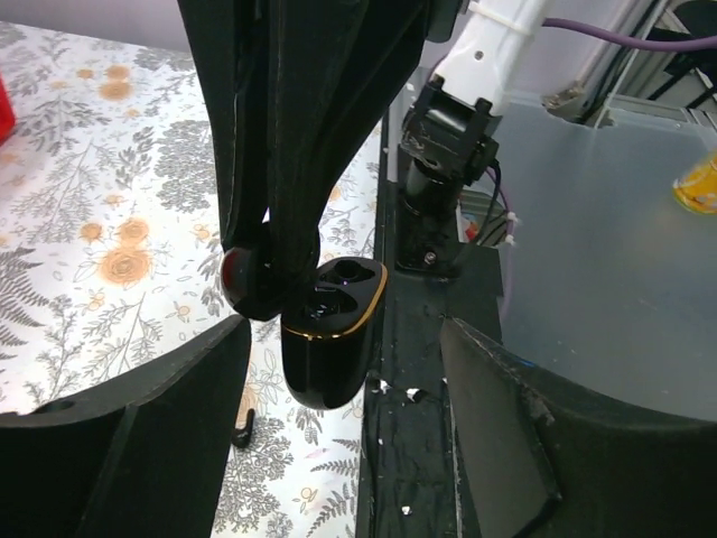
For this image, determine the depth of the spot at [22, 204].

43.6 centimetres

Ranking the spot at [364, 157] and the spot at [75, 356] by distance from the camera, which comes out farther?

the spot at [364, 157]

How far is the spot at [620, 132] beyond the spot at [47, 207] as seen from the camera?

22.5 centimetres

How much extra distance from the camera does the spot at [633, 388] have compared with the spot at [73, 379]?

6.7 centimetres

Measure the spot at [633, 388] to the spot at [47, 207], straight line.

60.0 centimetres

